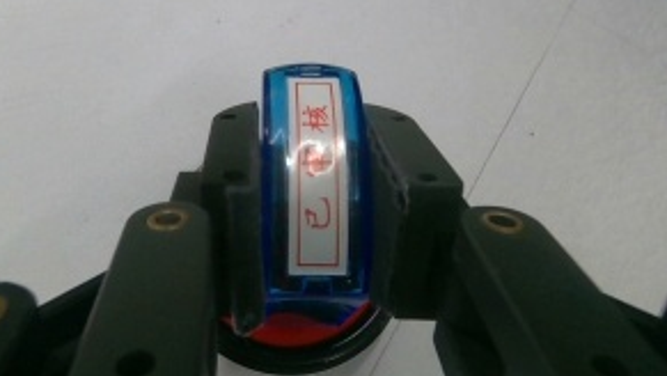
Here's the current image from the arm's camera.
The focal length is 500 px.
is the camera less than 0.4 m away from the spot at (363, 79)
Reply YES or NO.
YES

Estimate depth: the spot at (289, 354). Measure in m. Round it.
approx. 0.13 m

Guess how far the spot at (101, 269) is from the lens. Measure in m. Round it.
approx. 0.14 m

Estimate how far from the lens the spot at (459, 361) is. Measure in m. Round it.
approx. 0.08 m

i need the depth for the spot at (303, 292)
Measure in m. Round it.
approx. 0.10 m

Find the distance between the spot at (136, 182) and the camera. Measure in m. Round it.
approx. 0.15 m

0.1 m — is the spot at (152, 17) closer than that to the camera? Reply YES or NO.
NO

